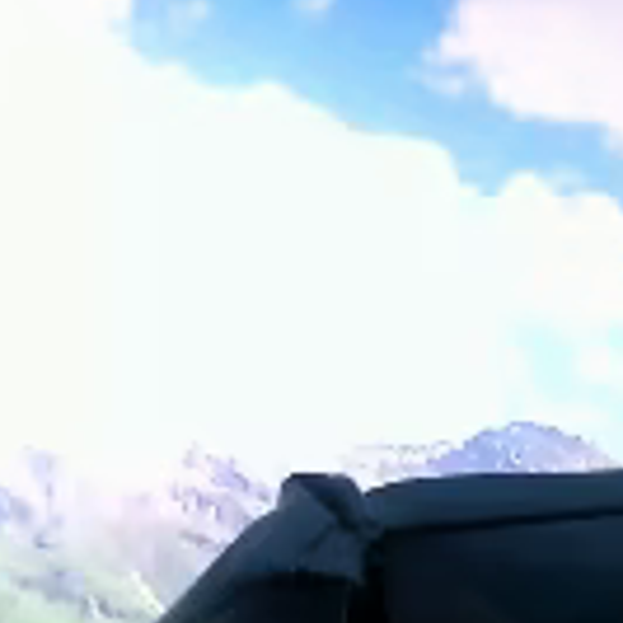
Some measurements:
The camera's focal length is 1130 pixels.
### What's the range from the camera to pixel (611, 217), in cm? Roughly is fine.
approximately 50 cm

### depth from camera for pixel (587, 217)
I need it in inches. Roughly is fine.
approximately 19 in

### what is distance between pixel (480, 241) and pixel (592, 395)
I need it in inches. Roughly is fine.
approximately 3 in

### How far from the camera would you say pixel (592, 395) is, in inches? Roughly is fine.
approximately 19 in

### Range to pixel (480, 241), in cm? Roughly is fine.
approximately 48 cm

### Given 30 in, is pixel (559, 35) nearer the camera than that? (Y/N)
Y

